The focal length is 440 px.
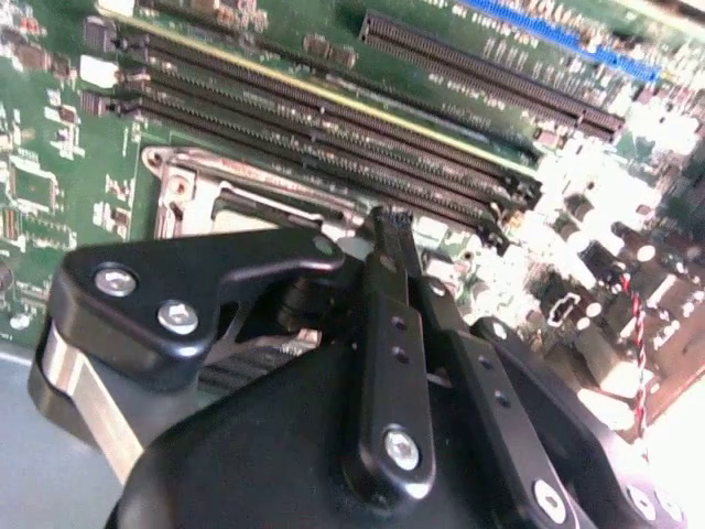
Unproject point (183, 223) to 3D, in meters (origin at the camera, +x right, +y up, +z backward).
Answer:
(-0.064, 0.015, -0.167)

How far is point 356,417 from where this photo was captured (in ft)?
0.23

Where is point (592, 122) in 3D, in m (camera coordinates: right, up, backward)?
(0.079, 0.045, -0.141)

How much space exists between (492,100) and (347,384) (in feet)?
0.37

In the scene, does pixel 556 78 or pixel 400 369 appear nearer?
pixel 400 369

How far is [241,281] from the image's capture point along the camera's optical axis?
3.57 inches

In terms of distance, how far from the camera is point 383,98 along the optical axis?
132mm

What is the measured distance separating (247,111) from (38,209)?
3.96 inches

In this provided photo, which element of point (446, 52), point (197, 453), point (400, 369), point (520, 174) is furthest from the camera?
point (520, 174)

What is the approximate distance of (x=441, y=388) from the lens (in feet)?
0.29

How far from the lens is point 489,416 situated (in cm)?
7.7

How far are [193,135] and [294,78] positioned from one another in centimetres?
5.6

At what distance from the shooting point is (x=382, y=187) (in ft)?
0.53

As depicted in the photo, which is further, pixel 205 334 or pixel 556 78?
pixel 556 78

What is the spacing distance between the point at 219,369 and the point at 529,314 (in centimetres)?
14.6

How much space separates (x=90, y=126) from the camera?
15.7 cm

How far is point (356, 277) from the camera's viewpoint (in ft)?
0.39

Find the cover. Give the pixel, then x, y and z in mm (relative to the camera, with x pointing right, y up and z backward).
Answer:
(204,177), at (-54, 31, -159)
